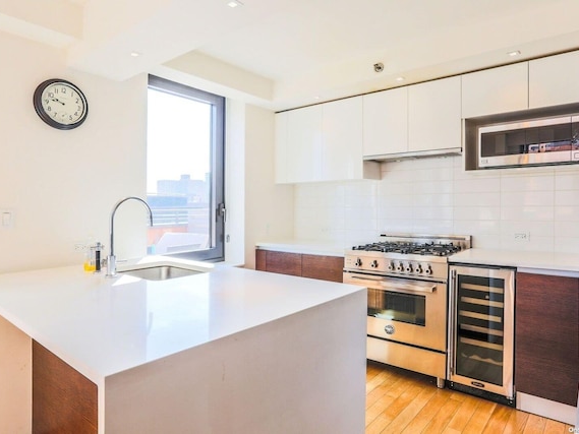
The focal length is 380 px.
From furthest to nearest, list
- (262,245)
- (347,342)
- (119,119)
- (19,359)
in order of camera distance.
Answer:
1. (262,245)
2. (119,119)
3. (19,359)
4. (347,342)

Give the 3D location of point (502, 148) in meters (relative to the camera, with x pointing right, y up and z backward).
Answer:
(1.46, 0.47, -2.61)

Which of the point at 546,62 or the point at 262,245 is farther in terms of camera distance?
the point at 262,245

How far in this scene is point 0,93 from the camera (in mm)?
2028

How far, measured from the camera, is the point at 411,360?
2.71 metres

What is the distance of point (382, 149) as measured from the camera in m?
3.12

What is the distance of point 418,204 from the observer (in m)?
3.28

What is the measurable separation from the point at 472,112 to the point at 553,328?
1.48m

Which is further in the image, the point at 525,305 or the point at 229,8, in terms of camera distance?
the point at 525,305

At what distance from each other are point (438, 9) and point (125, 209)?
2369mm

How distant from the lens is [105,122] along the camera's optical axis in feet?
8.15

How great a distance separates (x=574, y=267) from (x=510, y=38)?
1.40m

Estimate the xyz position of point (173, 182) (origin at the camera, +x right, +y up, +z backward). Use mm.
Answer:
(-973, 290, -3167)

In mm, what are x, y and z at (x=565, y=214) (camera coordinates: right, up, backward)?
(1903, 14, -2634)

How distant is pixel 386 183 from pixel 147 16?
7.85ft

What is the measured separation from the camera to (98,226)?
8.07 ft

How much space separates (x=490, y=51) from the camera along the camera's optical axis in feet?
7.76

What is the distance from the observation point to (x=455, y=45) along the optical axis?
8.20 ft

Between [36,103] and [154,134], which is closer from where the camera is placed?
[36,103]

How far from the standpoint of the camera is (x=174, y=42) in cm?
199

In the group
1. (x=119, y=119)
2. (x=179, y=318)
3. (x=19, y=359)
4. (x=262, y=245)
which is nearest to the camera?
(x=179, y=318)

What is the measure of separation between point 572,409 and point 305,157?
2650 mm

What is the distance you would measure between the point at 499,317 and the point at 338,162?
1.74 meters
